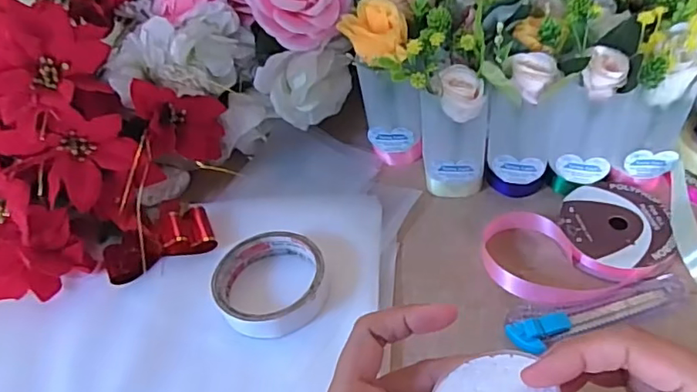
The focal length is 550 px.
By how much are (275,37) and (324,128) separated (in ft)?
0.345

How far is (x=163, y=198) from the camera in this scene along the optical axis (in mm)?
545

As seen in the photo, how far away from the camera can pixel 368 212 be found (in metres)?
0.505

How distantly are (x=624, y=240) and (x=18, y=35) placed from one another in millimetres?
492

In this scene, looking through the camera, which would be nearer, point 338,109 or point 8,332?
point 8,332

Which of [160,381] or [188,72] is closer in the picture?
[160,381]

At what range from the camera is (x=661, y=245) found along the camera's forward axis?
0.409 m

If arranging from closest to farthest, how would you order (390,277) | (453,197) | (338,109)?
(390,277), (453,197), (338,109)

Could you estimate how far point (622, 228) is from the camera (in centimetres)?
43.2

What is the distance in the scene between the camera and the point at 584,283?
1.357 feet

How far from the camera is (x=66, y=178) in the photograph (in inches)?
18.92

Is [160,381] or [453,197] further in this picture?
[453,197]

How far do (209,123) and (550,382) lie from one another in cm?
41.7

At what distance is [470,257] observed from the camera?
0.450 m

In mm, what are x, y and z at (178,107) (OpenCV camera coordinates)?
(-152, -79, 525)

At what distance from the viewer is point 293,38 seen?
0.512 m

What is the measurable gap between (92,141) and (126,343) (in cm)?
17.3

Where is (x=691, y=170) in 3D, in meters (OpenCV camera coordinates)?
(0.307, -0.023, 0.462)

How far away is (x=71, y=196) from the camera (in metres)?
0.478

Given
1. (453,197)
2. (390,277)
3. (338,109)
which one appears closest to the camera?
(390,277)

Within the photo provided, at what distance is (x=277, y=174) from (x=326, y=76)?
0.106m

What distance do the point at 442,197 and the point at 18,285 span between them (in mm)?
371

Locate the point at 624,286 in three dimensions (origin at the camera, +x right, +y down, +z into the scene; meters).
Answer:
(0.214, 0.070, 0.402)
